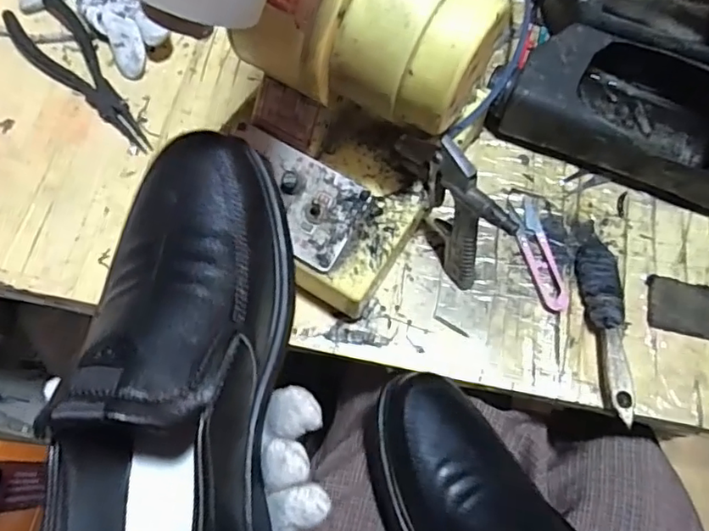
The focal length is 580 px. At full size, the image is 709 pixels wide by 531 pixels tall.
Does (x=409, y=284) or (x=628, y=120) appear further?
(x=628, y=120)

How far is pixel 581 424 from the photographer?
0.571 metres

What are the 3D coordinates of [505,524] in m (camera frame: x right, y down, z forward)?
(0.088, 0.151, 0.342)

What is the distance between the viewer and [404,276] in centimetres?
46.9

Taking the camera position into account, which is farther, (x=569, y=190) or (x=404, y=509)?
(x=569, y=190)

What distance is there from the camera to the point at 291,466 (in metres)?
0.275

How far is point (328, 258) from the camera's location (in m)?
0.402

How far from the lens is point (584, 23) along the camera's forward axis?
502 mm

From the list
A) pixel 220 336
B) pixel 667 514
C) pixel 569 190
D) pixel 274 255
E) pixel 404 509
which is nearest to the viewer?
pixel 220 336

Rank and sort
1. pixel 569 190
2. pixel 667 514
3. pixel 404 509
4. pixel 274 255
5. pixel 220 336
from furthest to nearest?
pixel 569 190 → pixel 667 514 → pixel 404 509 → pixel 274 255 → pixel 220 336

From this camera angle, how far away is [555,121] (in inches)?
18.62

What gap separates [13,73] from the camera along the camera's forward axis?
0.530m

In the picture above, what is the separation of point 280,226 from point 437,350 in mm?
194

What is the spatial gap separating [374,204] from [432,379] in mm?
135

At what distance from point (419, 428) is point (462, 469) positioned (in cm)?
3.7

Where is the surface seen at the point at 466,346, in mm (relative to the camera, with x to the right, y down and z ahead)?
(87, 62, 448)

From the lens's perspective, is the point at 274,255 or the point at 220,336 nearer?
the point at 220,336

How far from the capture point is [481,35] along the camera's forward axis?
31.0 cm

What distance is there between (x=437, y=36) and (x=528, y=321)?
0.244 m

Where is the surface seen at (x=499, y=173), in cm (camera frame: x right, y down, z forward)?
(12.9, -8.2, 51.0)

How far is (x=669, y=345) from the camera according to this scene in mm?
452

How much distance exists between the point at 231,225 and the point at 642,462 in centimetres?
39.0

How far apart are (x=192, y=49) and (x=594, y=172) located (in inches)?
15.36
